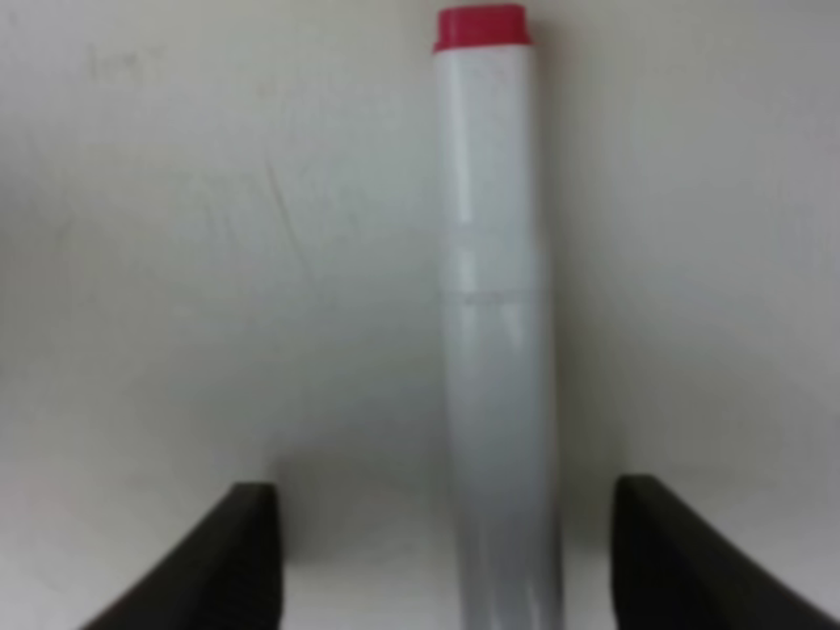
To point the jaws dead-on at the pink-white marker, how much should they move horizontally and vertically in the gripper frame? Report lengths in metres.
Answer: right by 0.007 and up by 0.031
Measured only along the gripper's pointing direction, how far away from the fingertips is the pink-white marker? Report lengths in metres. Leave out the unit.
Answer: 0.007
